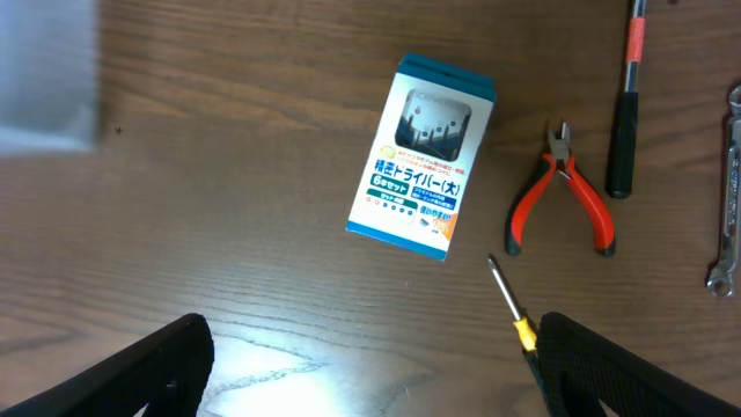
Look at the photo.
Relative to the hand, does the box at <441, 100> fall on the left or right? Right
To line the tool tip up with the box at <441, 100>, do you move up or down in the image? Up
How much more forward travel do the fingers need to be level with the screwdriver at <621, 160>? Roughly 204 mm
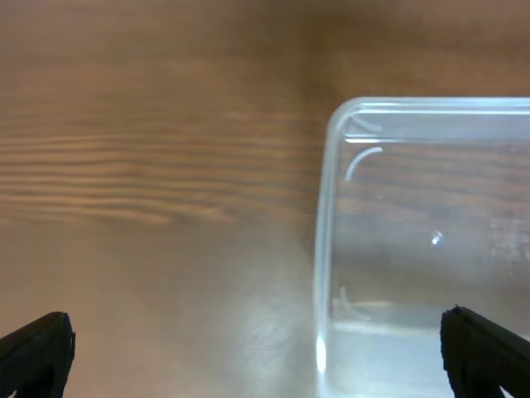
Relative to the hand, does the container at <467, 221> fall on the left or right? Right
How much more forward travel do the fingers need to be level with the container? Roughly 191 mm
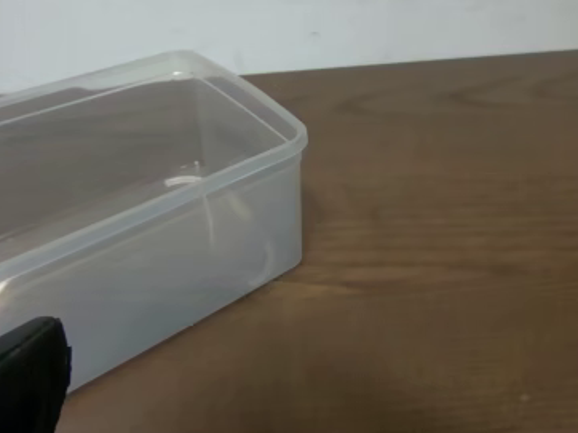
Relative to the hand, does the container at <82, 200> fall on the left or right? Left
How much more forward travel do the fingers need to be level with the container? Roughly 267 mm
